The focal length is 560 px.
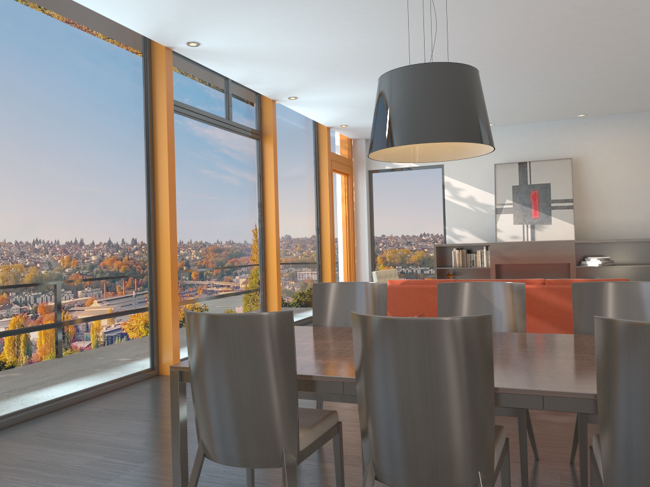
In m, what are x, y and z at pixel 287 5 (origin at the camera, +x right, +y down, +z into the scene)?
(-0.30, -1.88, 4.55)

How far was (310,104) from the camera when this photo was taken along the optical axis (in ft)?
25.4

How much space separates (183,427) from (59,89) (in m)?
3.23

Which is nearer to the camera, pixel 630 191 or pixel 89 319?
pixel 89 319

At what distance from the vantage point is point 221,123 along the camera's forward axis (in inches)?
259

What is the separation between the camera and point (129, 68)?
17.0ft

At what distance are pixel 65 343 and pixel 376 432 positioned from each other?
11.0 feet

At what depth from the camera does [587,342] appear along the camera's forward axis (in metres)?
2.62

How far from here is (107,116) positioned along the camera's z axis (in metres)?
4.92

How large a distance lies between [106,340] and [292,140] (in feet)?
14.9

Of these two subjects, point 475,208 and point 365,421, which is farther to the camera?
point 475,208

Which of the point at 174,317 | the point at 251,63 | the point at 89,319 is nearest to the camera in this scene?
the point at 89,319

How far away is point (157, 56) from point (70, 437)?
3521mm

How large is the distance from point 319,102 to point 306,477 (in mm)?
5668

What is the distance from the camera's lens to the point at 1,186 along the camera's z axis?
155 inches

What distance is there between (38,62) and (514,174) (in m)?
7.37

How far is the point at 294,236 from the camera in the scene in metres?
8.43

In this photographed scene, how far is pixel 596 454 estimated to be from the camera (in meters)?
1.93

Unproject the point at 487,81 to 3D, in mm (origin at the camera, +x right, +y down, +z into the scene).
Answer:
(1982, -1922, 6881)

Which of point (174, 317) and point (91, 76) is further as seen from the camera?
point (174, 317)

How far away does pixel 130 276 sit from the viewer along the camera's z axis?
202 inches

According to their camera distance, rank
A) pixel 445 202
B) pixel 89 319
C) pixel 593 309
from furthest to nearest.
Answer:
pixel 445 202 > pixel 89 319 > pixel 593 309

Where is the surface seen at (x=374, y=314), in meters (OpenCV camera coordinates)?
(0.30, 0.46, 3.38)
